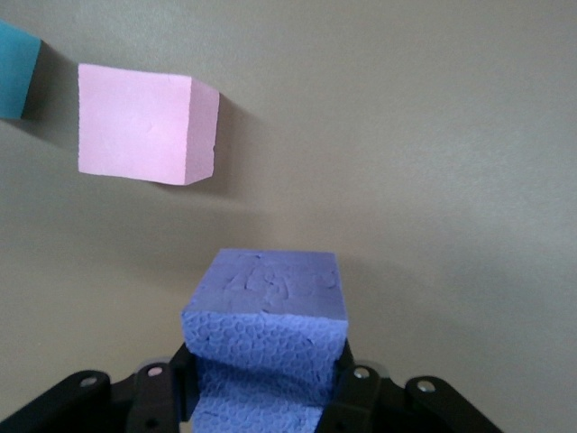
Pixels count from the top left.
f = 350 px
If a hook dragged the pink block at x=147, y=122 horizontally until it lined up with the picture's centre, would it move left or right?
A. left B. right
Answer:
B
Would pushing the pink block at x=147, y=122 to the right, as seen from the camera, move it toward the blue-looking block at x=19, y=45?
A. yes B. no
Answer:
B
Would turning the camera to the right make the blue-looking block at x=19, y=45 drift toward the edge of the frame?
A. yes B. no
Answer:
A
